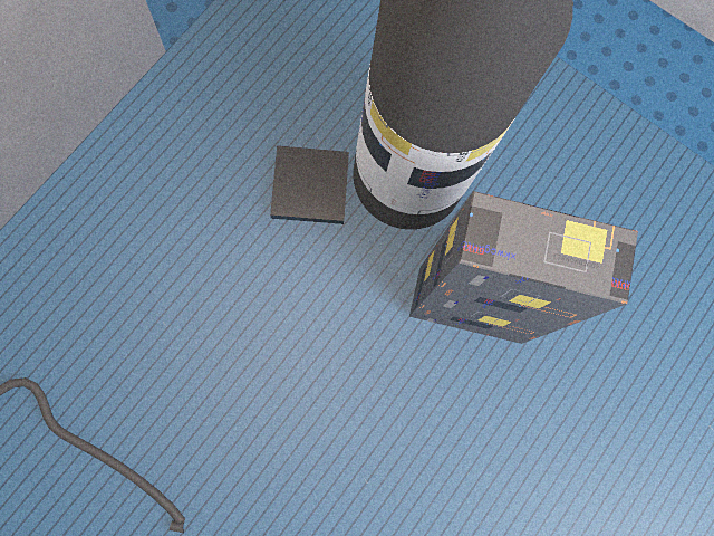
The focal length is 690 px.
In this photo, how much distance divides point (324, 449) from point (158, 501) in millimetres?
118

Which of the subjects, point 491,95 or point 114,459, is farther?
point 114,459

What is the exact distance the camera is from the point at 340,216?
0.522 m

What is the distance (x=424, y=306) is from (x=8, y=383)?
0.965ft

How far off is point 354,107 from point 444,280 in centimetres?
22.0

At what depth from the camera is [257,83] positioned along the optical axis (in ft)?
1.807

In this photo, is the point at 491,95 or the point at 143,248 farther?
the point at 143,248

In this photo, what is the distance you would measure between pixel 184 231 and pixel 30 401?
16.1 cm

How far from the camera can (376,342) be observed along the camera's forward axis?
51.2 centimetres

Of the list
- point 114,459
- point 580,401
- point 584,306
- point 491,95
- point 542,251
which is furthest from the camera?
point 580,401

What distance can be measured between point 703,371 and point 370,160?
302mm

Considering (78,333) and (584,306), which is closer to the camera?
(584,306)

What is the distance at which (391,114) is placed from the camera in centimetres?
36.9

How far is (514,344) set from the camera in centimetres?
51.8

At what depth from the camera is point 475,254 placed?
1.128 feet

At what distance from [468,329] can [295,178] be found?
17.3 cm

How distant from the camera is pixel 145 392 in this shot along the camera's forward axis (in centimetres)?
49.4

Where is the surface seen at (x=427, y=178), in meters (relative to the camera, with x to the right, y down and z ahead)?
(0.043, -0.055, 0.421)

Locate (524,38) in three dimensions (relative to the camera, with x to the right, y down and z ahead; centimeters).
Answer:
(7.1, -9.7, 29.2)

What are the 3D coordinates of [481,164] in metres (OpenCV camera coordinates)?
(0.077, -0.064, 0.430)

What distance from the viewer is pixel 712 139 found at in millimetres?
1465

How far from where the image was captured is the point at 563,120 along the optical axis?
561 millimetres

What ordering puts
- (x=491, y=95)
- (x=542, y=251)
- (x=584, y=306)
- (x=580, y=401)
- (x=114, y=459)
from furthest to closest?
(x=580, y=401)
(x=114, y=459)
(x=584, y=306)
(x=542, y=251)
(x=491, y=95)
